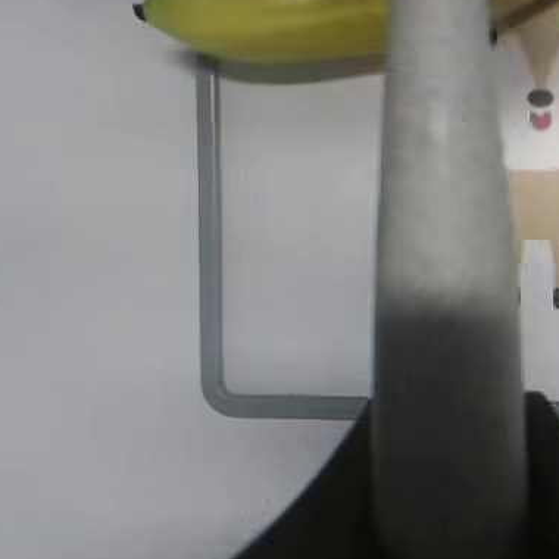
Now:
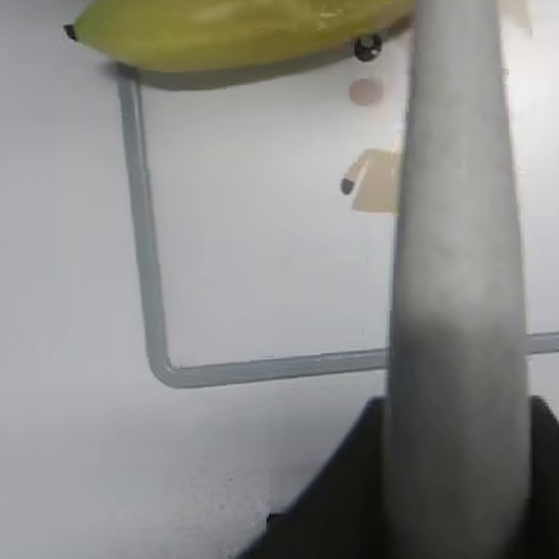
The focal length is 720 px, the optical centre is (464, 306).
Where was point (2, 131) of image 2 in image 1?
[71, 121]
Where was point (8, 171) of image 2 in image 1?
[74, 166]
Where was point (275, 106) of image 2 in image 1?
[367, 108]
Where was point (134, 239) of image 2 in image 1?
[200, 251]
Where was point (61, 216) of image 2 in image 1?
[125, 220]
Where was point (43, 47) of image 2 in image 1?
[120, 29]
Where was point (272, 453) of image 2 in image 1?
hidden
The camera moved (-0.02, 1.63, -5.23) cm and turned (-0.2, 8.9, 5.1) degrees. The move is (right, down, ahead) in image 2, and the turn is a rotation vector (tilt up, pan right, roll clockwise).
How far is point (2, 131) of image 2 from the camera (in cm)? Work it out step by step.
In image 1: (71, 121)
Lens distortion: small
Without the rotation = (71, 121) rotated by (0.2, -8.9, -5.1) degrees = (-107, 143)
Disparity in x = -107 - 2 = -109 px
Pixels from centre = -107 - 464 = -571 px
Depth = (focal length × move right - pixels from centre × move ahead) / disparity = (720 × (-0.02) - (-571) × (-5.23)) / (-109) = (-14.4 - 2986.33) / (-109) = -3000.73 / (-109) = 27.5 cm
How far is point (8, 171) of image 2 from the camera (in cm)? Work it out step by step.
In image 1: (74, 166)
Lens distortion: small
Without the rotation = (74, 166) rotated by (0.2, -8.9, -5.1) degrees = (-98, 193)
Disparity in x = -98 - 8 = -106 px
Pixels from centre = -98 - 464 = -562 px
Depth = (focal length × move right - pixels from centre × move ahead) / disparity = (720 × (-0.02) - (-562) × (-5.23)) / (-106) = (-14.4 - 2939.26) / (-106) = -2953.66 / (-106) = 27.9 cm
